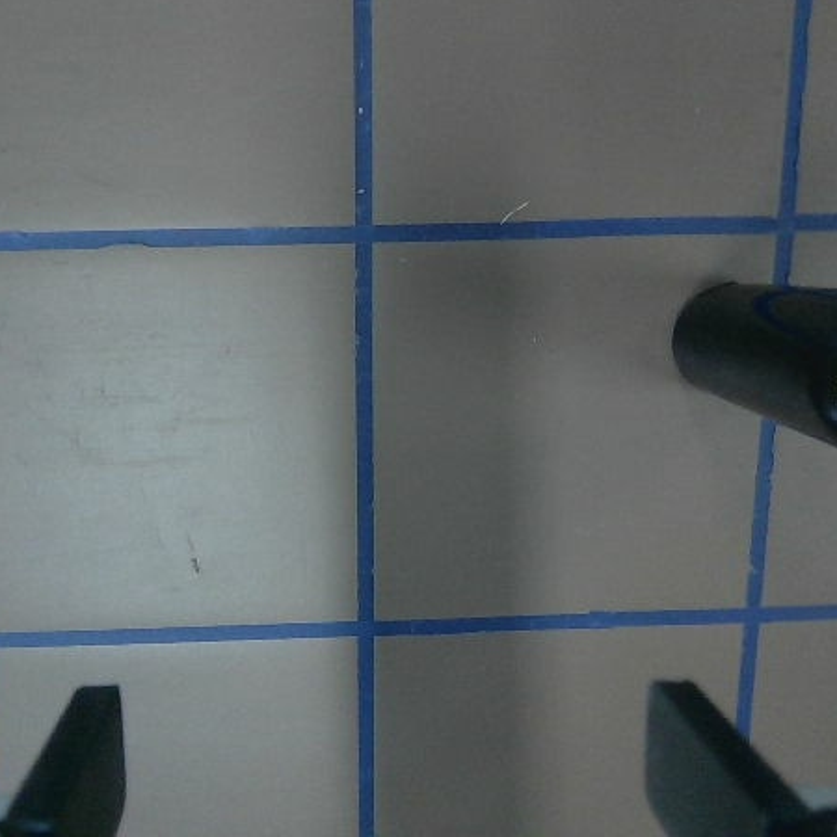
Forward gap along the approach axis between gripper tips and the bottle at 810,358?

approx. 21 cm

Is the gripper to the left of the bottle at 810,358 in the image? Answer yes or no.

yes

